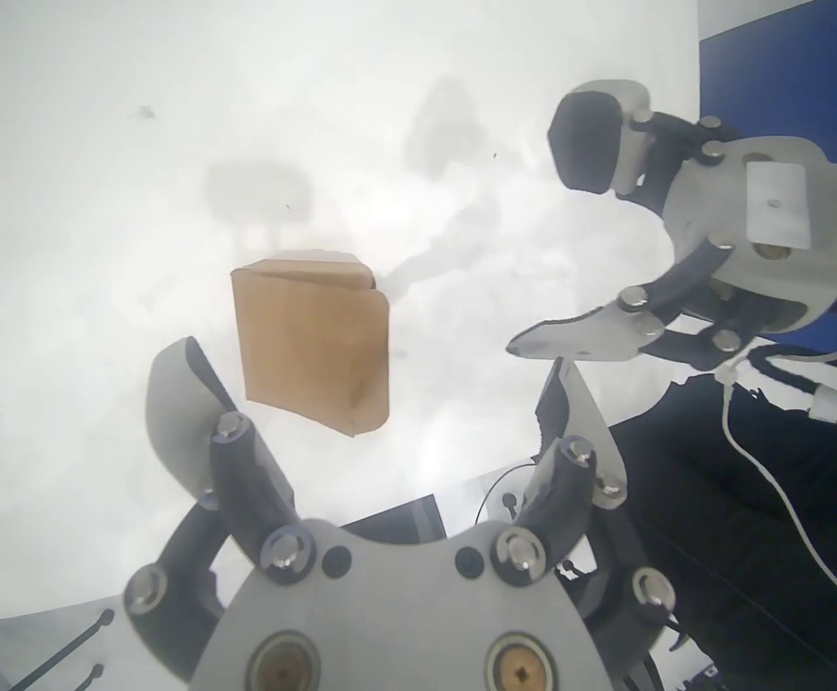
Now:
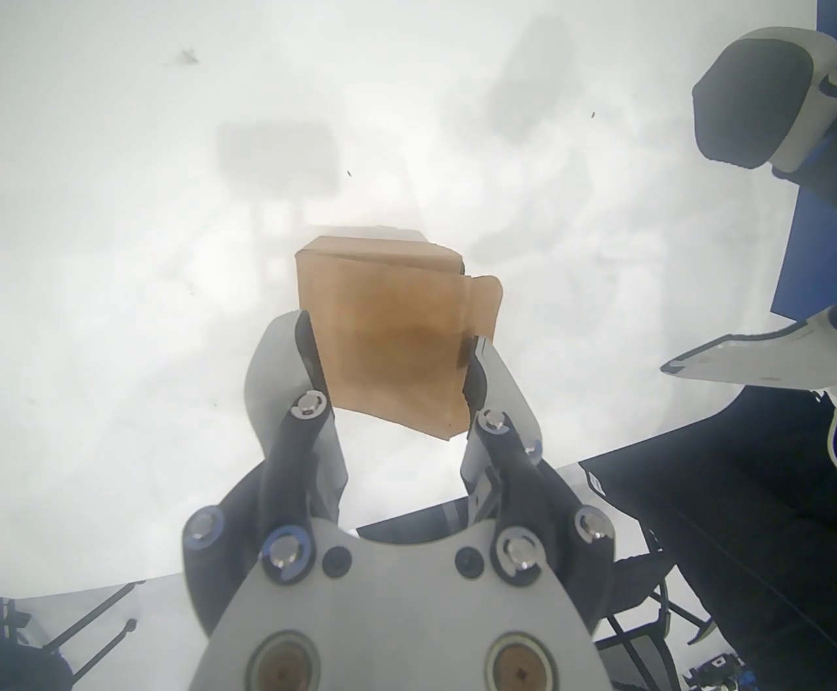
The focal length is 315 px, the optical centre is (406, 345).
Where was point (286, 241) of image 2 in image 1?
[234, 264]
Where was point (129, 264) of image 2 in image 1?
[92, 286]
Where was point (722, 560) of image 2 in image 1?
[673, 553]
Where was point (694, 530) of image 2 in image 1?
[645, 526]
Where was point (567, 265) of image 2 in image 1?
[487, 281]
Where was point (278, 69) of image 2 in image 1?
[224, 122]
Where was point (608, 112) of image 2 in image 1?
[508, 153]
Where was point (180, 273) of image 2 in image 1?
[138, 293]
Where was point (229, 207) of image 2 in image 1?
[183, 235]
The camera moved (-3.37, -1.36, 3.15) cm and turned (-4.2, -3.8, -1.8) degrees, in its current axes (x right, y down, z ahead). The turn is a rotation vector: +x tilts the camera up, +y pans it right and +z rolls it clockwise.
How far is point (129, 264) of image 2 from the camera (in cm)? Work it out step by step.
In image 1: (92, 286)
Lens distortion: too large to triangulate
Estimated depth ≈ 20.1 cm
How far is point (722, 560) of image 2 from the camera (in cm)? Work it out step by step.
In image 1: (673, 553)
Lens distortion: too large to triangulate
Estimated depth ≈ 41.2 cm
